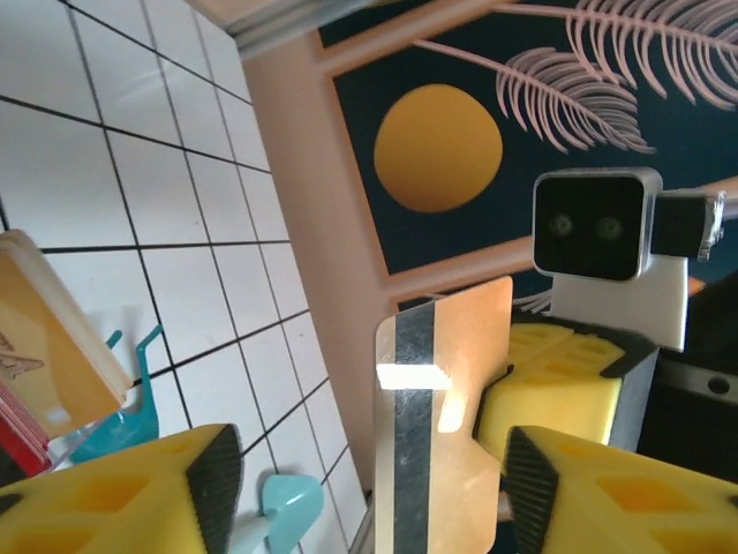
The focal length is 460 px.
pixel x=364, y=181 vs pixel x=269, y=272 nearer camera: pixel x=269, y=272
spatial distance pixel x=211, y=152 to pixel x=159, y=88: 3.3 inches
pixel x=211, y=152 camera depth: 20.0 inches
